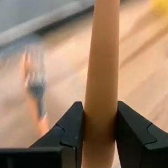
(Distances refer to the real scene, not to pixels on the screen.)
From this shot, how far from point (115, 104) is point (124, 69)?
26.1 cm

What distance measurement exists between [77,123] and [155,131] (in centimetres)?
3.1

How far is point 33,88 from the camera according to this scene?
0.293 m

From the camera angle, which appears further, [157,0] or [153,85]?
[157,0]

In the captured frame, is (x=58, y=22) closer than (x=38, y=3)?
Yes

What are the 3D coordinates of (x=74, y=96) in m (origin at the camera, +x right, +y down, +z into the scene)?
(-0.016, 0.020, 0.300)

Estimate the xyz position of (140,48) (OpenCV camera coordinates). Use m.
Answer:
(0.117, -0.074, 0.377)

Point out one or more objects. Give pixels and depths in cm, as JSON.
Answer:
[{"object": "orange-handled utensil", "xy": [102, 72], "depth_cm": 9.2}]

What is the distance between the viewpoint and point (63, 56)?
0.336 meters

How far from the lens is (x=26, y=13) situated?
5.107ft

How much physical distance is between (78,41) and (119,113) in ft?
0.943

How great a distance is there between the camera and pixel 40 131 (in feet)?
0.862

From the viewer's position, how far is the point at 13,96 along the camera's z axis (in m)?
0.282

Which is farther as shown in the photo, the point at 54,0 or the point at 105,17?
the point at 54,0

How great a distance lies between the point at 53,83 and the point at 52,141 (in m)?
0.247

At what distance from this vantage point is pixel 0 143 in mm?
246

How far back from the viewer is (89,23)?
0.390 meters

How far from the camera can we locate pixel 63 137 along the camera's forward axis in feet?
0.211
